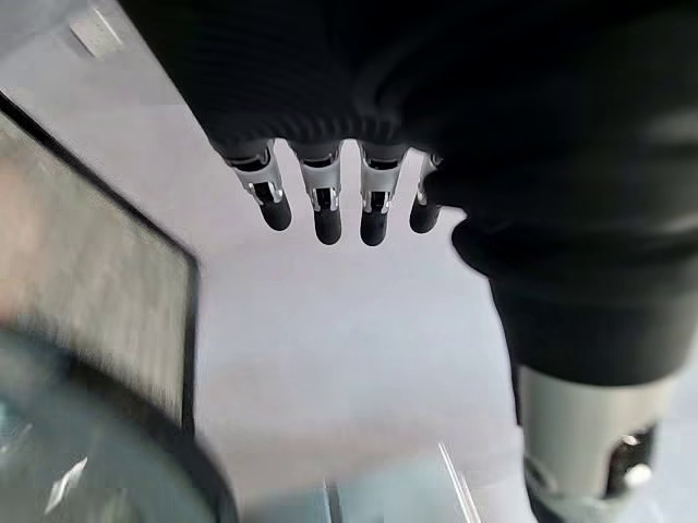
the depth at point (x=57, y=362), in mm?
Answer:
209
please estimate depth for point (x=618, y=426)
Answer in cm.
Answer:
7.7
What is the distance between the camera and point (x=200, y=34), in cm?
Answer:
6.6
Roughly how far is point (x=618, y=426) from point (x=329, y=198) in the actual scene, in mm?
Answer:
138
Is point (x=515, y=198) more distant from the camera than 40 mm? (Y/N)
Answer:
Y.
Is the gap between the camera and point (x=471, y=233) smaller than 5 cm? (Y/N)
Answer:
N.
